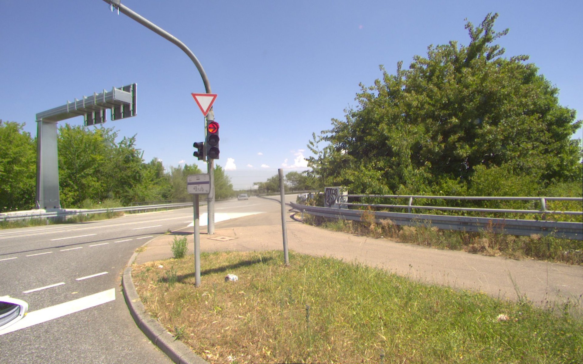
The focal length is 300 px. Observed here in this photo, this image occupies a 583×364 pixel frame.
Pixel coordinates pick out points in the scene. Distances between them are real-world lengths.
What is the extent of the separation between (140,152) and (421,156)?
32.3 meters

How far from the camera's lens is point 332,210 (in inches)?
392

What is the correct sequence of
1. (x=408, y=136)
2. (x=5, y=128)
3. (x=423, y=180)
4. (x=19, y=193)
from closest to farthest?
(x=423, y=180), (x=408, y=136), (x=5, y=128), (x=19, y=193)

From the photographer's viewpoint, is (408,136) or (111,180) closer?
(408,136)

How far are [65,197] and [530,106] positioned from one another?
33498 mm

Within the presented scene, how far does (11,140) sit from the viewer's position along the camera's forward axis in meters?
21.8

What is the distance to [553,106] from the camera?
10153mm

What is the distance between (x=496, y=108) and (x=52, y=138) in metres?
28.6

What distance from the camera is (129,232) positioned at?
38.2 feet

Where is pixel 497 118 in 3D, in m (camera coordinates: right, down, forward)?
(6.26, -2.02, 9.10)

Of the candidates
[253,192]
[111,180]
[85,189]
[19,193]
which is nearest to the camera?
[253,192]

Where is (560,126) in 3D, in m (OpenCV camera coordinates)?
(9.71, -2.13, 10.78)

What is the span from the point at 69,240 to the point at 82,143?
23.9 m

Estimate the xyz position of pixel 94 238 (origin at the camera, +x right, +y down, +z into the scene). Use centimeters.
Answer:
(-675, 166, 1017)

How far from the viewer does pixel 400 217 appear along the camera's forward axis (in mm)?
7635

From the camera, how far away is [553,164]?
9891 millimetres

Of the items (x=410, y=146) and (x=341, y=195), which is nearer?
(x=410, y=146)

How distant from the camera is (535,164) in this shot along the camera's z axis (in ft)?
29.0

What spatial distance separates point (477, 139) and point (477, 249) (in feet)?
13.5

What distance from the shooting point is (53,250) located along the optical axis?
7973 millimetres

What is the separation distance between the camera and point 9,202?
22.7 meters

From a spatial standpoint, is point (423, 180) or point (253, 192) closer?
point (253, 192)

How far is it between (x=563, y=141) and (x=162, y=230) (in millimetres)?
14791
